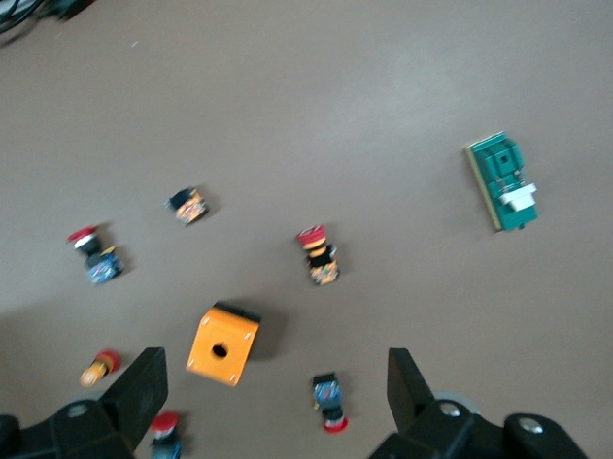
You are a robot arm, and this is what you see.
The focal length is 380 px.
- Give the depth of the spot at pixel column 533, row 287 relative to the camera.
- 51.8 cm.
- Give the depth of the spot at pixel column 424, row 270 relative to the camera.
- 52.4 cm.
- Give the depth of the spot at pixel column 409, row 146 relative to the camera.
- 50.0 cm.
- Give the depth of the spot at pixel column 468, row 119 relative to the camera.
- 49.1 cm.
